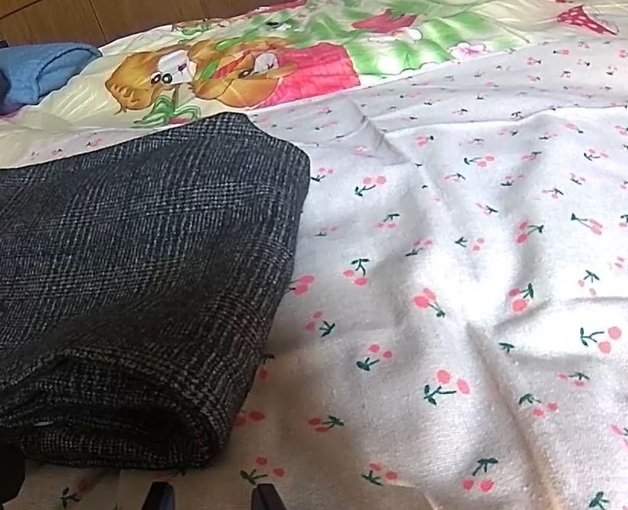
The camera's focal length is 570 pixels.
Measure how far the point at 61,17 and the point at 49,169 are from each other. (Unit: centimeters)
Close to 207.8 centimeters.
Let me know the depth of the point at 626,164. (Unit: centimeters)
Looks like 31.3 centimeters.
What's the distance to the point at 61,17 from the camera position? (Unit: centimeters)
Close to 199.2 centimeters.
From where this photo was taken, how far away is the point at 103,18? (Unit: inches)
Maybe 79.6 inches.
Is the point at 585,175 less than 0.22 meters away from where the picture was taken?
no
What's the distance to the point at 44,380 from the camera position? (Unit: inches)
Estimated at 6.7 inches.
